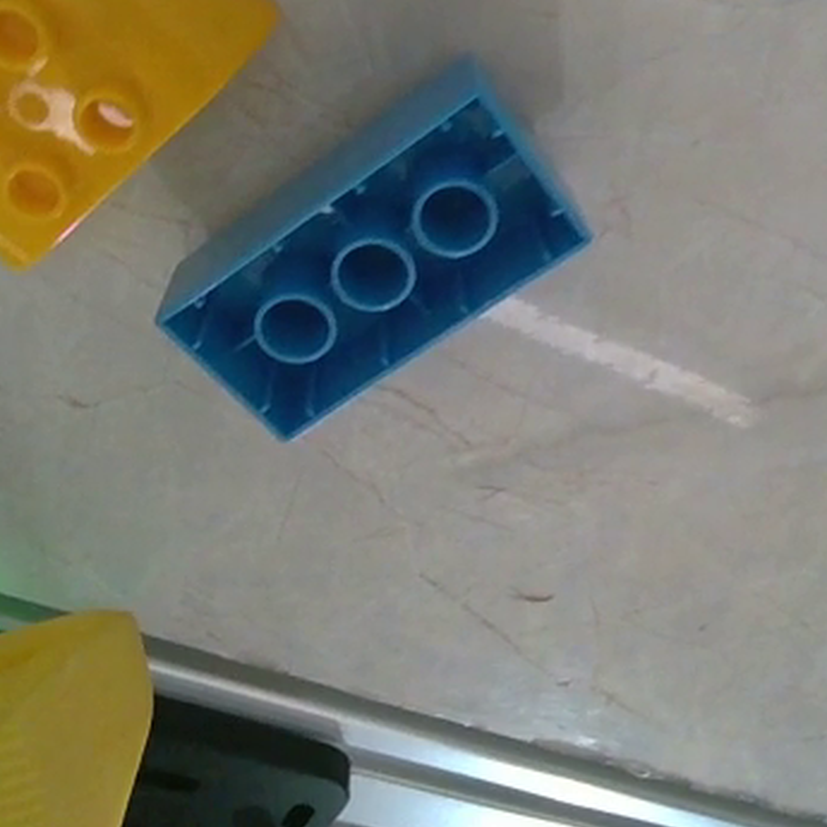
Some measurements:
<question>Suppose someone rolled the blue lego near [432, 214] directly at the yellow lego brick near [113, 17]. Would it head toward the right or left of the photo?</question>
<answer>left</answer>
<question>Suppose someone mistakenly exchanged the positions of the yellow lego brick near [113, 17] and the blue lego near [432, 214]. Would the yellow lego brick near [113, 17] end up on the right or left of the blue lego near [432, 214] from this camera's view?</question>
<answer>right</answer>
